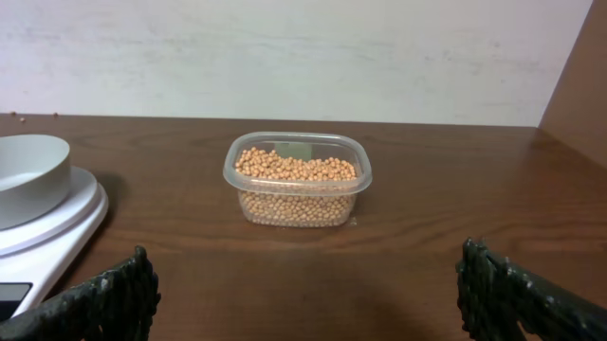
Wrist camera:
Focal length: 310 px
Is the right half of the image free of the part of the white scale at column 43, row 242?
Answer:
yes
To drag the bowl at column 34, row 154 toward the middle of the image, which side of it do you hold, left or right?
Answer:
right
